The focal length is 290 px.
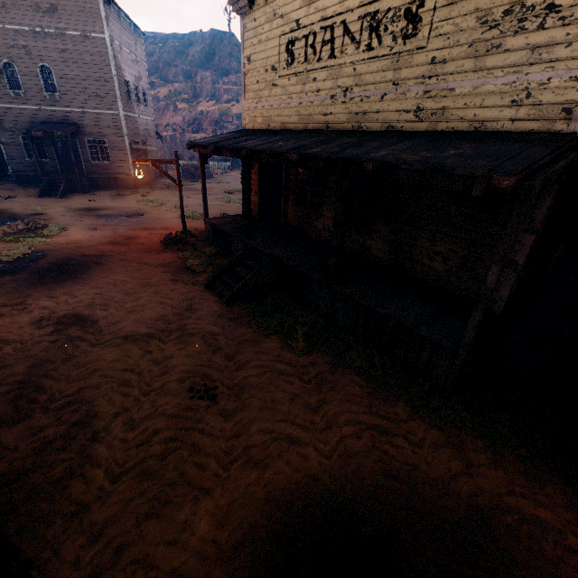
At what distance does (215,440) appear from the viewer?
4.24 meters

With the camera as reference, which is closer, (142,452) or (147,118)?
(142,452)

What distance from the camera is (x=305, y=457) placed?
4074mm

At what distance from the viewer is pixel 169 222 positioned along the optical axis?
47.7 ft

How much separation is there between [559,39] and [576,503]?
6.53m

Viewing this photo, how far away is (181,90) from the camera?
46.1 metres

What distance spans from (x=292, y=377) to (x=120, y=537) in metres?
3.11

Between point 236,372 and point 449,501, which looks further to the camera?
point 236,372

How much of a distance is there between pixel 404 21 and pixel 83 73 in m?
21.4

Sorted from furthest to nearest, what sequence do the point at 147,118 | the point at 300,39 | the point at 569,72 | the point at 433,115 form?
the point at 147,118 > the point at 300,39 > the point at 433,115 > the point at 569,72

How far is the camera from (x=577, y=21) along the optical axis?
4160mm

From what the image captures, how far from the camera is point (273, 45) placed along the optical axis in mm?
8953

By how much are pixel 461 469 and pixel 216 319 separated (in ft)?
17.9

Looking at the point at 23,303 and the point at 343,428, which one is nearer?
the point at 343,428

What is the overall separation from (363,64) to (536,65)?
3.59 m

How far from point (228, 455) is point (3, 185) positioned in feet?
84.8

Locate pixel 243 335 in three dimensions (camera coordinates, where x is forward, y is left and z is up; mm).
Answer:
(6535, 1031, -1052)

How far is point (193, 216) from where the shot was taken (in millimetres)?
15891

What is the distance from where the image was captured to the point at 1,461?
3.84 meters

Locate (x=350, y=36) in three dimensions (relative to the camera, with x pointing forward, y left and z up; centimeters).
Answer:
(692, -148, 604)

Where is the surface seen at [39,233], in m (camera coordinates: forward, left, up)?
(11.93, 10.31, 2.29)

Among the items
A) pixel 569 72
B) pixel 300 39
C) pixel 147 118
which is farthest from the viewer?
pixel 147 118

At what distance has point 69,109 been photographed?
62.4 feet
